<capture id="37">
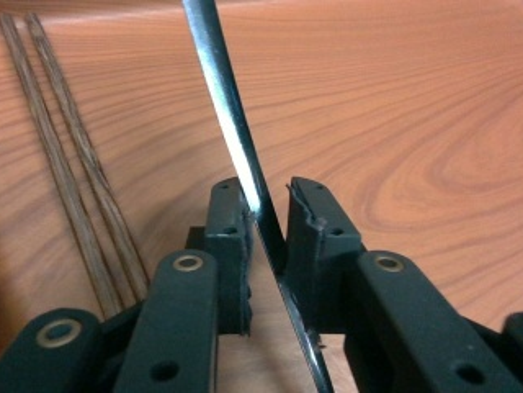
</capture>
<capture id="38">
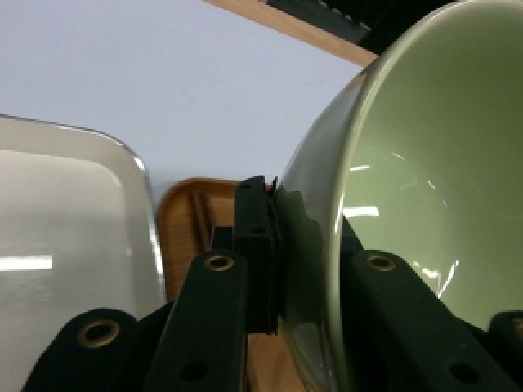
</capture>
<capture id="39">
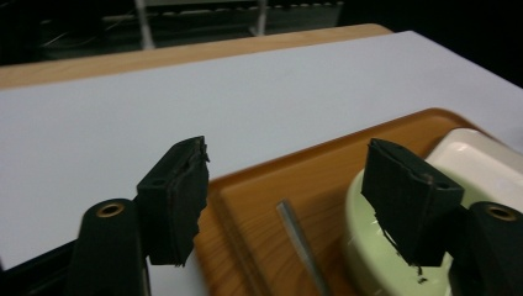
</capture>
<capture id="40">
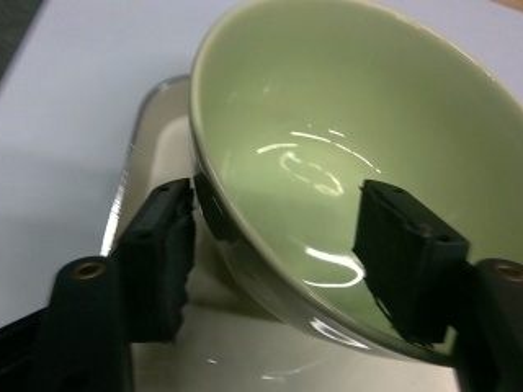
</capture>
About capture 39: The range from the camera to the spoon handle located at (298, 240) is 223 mm.
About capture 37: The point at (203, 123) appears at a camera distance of 135 mm.
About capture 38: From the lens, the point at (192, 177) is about 231 mm away.
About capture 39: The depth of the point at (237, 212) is 235 mm.
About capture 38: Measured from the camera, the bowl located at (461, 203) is 168 mm away.
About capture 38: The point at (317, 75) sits 413 mm from the camera.
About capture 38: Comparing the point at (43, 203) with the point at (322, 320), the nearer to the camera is the point at (322, 320).
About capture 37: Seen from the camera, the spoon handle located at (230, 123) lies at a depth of 79 mm.
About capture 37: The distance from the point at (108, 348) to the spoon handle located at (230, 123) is 51 mm.
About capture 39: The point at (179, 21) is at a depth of 1853 mm.
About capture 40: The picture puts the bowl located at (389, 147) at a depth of 156 mm.
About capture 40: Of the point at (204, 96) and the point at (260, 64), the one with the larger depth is the point at (260, 64).
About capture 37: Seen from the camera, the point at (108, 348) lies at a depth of 60 mm.
